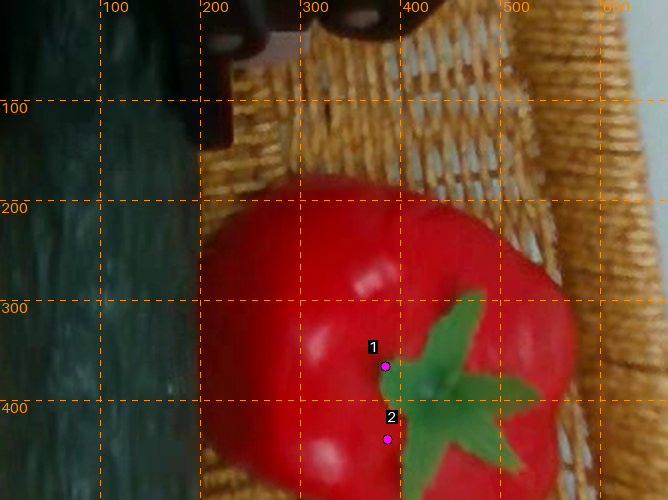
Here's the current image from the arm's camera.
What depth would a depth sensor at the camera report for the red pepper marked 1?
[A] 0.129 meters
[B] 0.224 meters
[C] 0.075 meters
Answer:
B
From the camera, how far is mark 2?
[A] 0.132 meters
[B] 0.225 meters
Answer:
B
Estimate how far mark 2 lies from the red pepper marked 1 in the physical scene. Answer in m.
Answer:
0.014 meters
